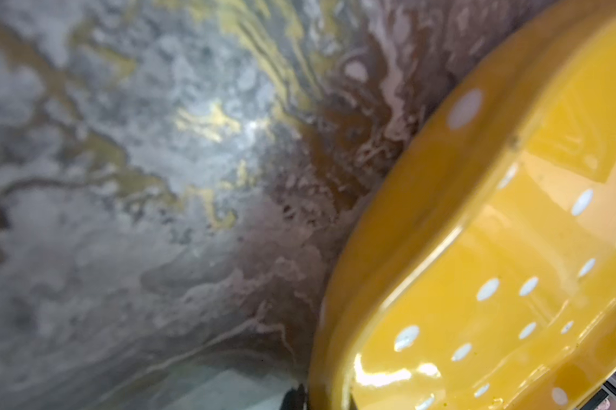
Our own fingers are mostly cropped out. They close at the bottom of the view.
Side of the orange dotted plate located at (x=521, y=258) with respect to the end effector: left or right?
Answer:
right
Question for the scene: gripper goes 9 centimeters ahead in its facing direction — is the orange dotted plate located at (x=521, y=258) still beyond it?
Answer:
nope
